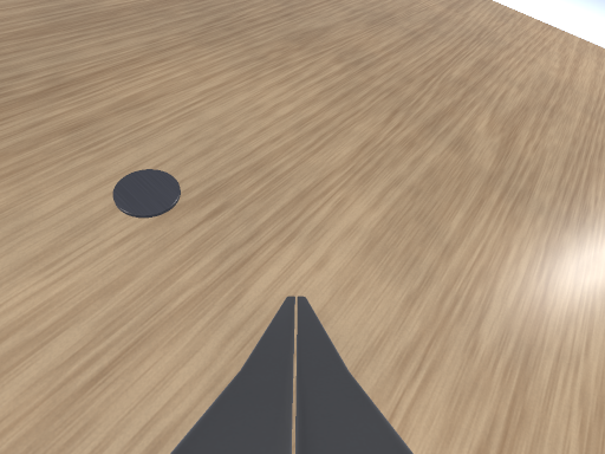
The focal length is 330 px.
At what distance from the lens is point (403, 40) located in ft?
0.909

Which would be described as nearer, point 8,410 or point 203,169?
point 8,410

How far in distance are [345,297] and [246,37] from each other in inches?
7.91

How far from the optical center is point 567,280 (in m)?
0.150

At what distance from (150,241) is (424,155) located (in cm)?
14.8

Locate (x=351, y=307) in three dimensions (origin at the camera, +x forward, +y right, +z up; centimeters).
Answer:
(12.4, 1.8, -3.0)

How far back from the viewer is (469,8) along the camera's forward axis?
35.7 cm

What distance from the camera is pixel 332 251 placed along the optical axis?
0.452ft

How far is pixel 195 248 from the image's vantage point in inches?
5.01

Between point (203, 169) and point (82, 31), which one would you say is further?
point (82, 31)

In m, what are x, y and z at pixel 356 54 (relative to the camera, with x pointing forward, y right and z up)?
(0.247, 0.040, 0.128)

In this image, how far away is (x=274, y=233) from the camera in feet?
0.453

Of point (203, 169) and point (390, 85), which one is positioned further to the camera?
point (390, 85)

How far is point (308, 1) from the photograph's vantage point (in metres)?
0.292

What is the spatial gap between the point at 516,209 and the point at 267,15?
0.744 ft

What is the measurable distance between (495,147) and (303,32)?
16.2cm

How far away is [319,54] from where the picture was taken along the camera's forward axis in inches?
9.33
